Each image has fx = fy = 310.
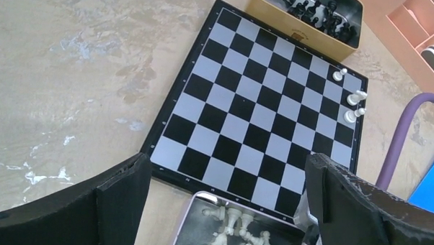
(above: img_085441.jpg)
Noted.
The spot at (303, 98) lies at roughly 44.4 cm from the camera.
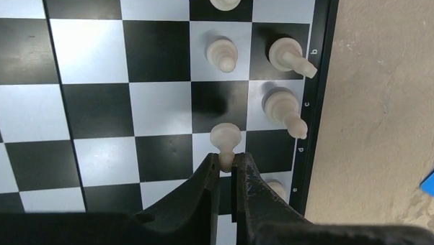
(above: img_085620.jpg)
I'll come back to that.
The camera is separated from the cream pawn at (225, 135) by 15.3 cm.
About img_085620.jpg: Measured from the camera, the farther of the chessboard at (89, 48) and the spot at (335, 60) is the spot at (335, 60).
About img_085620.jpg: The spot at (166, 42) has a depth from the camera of 15.6 cm.
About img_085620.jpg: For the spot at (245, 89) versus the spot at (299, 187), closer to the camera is the spot at (245, 89).
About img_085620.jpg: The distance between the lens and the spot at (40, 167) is 18.0 cm.
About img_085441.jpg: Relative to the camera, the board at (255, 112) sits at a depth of 41.4 cm.
